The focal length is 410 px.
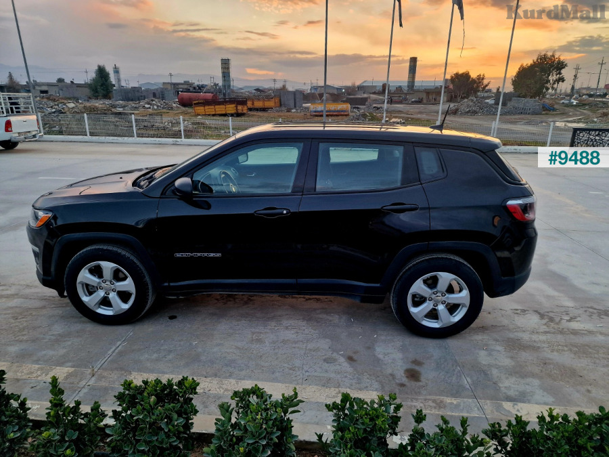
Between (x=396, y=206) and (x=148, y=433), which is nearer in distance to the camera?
(x=148, y=433)

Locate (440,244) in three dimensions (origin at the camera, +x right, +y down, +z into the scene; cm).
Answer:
(113, 13, 342)

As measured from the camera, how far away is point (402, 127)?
399 cm

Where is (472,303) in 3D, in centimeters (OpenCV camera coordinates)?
(141, 63, 347)

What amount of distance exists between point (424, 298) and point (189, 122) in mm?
16752

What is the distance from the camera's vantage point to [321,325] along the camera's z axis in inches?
151

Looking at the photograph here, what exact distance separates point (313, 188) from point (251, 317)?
4.65 ft

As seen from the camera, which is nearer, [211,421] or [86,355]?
[211,421]

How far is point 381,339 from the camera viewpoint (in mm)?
3617

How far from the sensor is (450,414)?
9.00ft

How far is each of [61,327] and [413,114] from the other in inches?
1822

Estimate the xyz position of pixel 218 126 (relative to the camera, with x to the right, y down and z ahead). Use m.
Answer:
(-3.77, -4.47, 18.16)

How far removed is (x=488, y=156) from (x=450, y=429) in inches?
93.8

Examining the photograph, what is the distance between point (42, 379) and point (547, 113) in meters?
63.2

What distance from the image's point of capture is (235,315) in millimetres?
4023

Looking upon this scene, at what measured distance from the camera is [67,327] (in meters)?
3.75

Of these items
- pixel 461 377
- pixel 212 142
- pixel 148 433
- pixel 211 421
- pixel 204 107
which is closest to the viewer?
pixel 148 433

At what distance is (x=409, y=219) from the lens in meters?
3.39

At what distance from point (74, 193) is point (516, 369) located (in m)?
4.07

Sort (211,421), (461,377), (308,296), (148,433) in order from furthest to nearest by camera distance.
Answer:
(308,296) → (461,377) → (211,421) → (148,433)

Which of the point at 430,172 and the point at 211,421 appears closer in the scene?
the point at 211,421

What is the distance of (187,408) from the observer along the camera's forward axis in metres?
2.04

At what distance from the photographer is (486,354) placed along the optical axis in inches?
135
